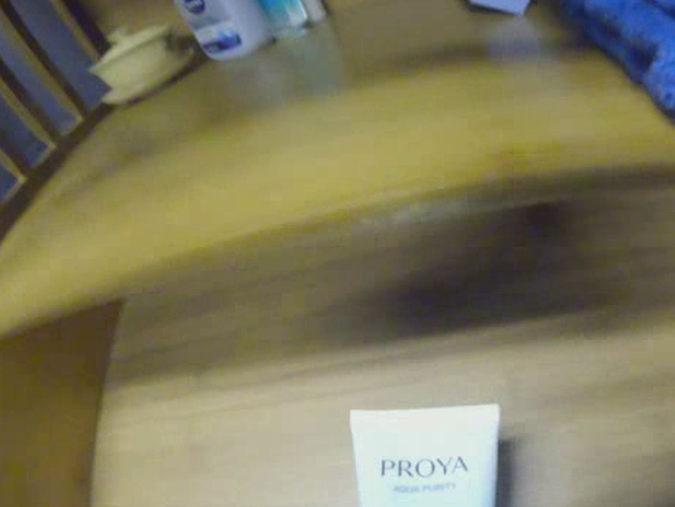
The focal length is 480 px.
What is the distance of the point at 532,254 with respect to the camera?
249 mm

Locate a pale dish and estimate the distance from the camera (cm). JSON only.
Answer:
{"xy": [141, 61], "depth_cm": 33.7}

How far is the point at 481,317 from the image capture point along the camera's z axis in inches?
9.07

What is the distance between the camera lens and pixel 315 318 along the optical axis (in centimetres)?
26.8

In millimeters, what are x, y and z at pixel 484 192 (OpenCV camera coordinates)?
(40, -21, 131)

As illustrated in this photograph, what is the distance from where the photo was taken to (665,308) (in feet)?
0.644

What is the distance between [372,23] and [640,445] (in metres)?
0.333

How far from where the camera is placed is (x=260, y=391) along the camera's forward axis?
0.246m

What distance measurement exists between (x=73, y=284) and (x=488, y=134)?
0.171 meters

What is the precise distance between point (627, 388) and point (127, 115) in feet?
1.330

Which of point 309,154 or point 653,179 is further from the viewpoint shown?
point 309,154

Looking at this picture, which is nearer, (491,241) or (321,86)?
(321,86)

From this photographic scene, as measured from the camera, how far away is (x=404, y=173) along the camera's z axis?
0.144 m

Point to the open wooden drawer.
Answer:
(29, 483)

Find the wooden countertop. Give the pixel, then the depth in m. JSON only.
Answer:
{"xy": [305, 148], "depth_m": 0.178}

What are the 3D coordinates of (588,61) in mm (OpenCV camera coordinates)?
(99, -104, 172)

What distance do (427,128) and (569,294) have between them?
130mm

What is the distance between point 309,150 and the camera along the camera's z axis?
176 millimetres

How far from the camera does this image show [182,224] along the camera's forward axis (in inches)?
6.78

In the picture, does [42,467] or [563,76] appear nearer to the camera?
[563,76]
